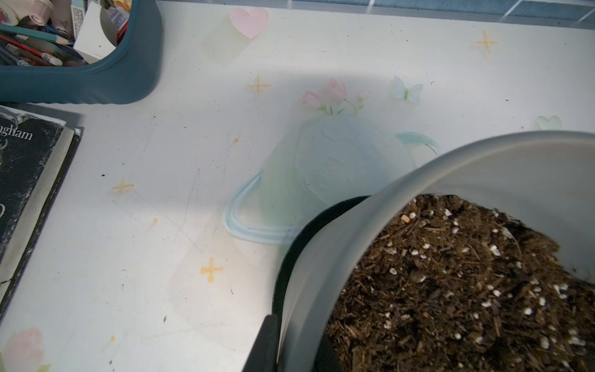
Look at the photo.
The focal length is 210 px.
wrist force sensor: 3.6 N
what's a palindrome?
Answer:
It's a word or phrase that reads the same forwards and backwards, like "level".
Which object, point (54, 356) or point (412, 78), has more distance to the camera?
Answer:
point (412, 78)
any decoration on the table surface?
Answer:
Yes, it has pastel prints like hearts, flowers, a butterfly and small yellow crosses.
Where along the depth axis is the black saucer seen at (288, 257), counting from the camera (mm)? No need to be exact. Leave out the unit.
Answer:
225
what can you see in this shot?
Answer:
A pot of soil, a blue bin of pens and other bits, and a dark book, all on a white decorated tabletop.
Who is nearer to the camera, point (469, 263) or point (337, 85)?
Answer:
point (469, 263)
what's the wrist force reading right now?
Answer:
3.6 N
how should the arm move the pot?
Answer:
Keep it upright so nothing spills.
